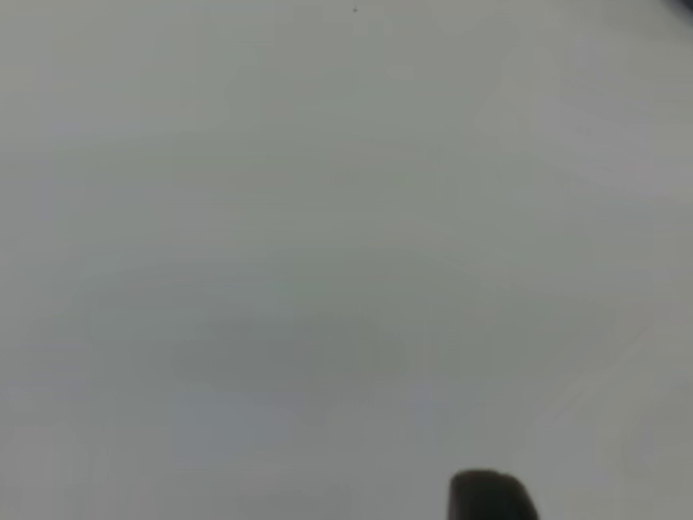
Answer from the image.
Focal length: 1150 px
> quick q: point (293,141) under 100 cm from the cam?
yes
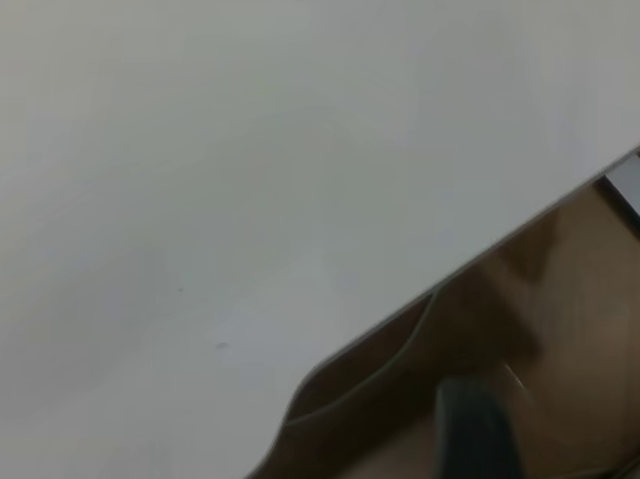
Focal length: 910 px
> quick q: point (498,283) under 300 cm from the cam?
yes
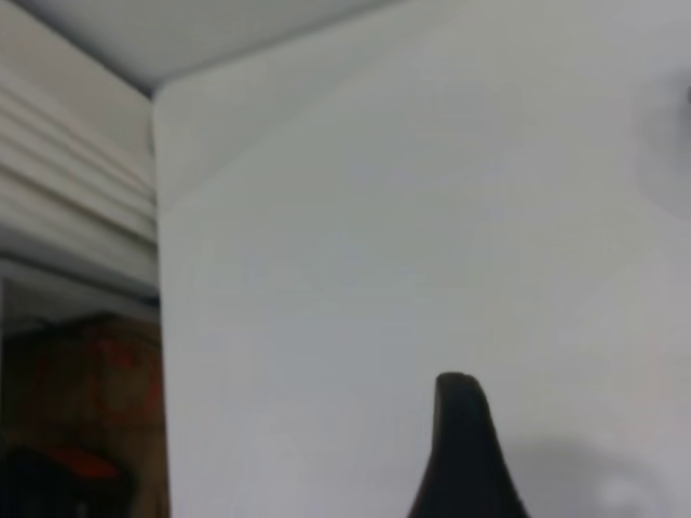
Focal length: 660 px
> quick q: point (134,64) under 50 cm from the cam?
no
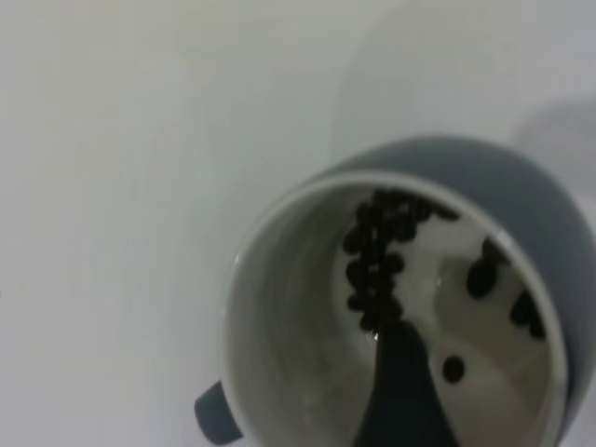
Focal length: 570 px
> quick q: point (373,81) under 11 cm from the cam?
no
